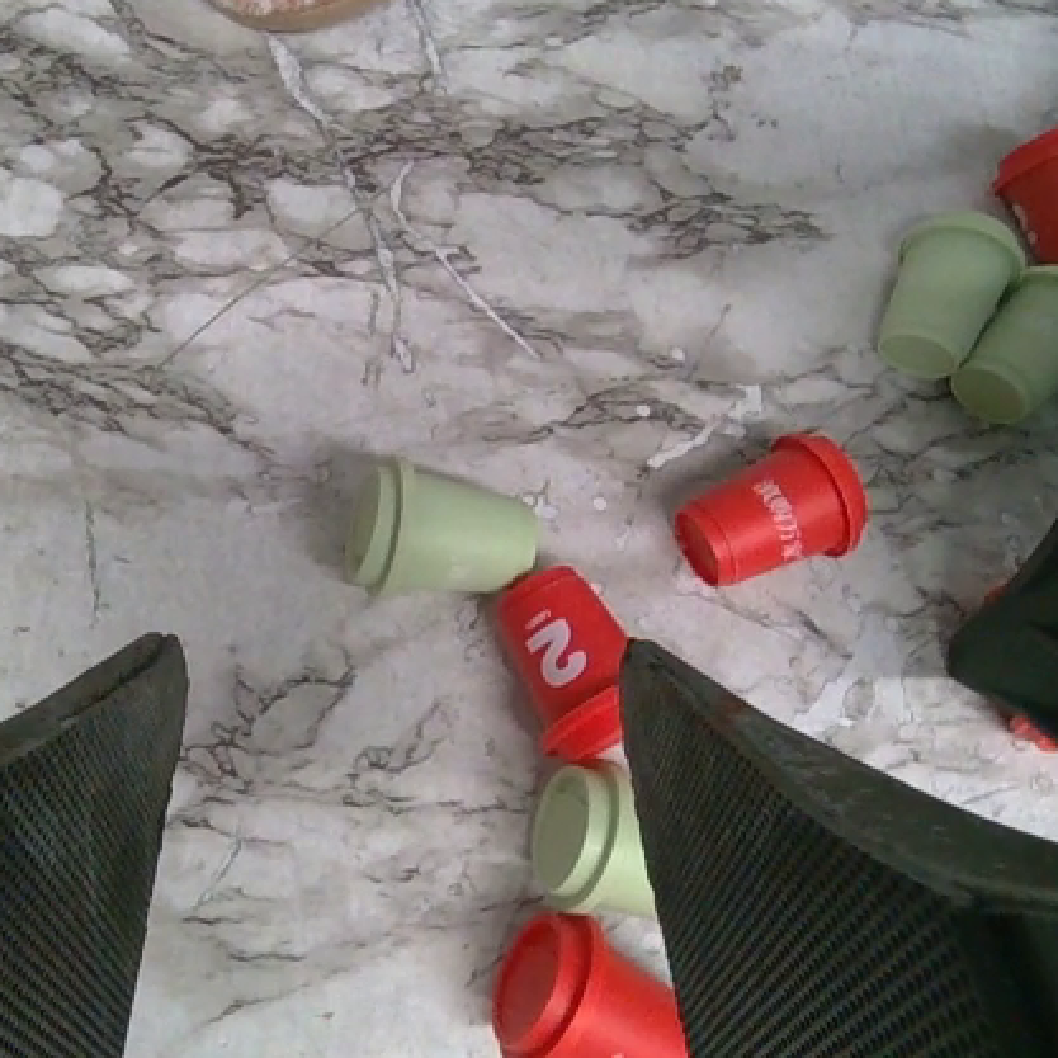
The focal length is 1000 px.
The red pod at (792, 508) is roughly 0.027 m across.
From the lens, the red pod at (792, 508) is about 0.258 m away.
Taking its longest dimension, the red pod at (792, 508) measures about 0.048 m.
